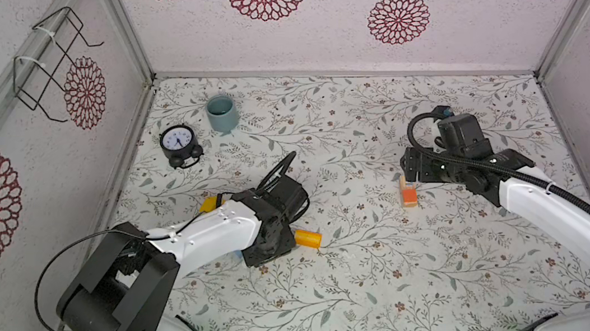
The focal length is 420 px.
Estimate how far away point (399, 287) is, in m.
0.852
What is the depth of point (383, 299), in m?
0.840
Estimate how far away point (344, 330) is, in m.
0.801
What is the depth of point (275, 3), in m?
1.102
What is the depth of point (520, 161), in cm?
61.6
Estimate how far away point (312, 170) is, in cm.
103.5
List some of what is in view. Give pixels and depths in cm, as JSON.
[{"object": "teal ceramic cup", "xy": [223, 110], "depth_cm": 110.5}, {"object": "black alarm clock", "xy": [179, 142], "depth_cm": 104.9}]
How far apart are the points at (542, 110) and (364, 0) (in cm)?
58.0
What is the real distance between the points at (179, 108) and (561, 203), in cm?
95.9
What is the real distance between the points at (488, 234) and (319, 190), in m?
0.394
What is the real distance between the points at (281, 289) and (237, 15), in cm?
70.2
